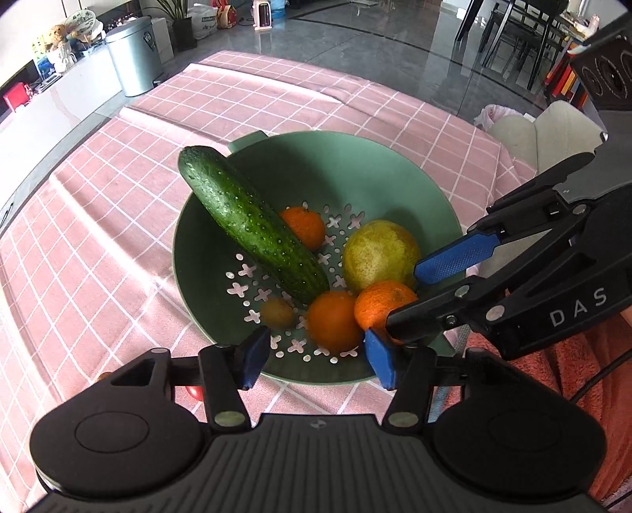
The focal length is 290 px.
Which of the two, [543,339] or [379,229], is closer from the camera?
[543,339]

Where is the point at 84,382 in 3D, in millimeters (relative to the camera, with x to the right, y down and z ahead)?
(-219, 112, 194)

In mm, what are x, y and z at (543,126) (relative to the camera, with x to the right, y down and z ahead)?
(461, -281, 419)

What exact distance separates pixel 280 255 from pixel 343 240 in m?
0.09

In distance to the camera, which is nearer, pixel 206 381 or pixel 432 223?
pixel 206 381

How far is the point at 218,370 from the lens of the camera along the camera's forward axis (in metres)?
0.09

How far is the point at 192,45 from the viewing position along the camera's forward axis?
139.9 cm

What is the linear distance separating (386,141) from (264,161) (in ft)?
0.62

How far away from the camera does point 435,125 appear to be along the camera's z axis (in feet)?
1.24

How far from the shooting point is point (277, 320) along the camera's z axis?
8.81 inches

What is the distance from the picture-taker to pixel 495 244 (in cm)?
14.4

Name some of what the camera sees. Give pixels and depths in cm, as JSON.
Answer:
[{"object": "green colander", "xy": [190, 245], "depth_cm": 18.7}]

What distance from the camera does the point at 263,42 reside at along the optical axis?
56.16 inches

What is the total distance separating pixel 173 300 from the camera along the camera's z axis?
239 millimetres

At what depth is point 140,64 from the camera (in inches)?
39.48

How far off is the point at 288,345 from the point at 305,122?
285mm

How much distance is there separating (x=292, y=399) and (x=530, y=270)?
0.612 feet

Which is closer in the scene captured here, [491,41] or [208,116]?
[208,116]
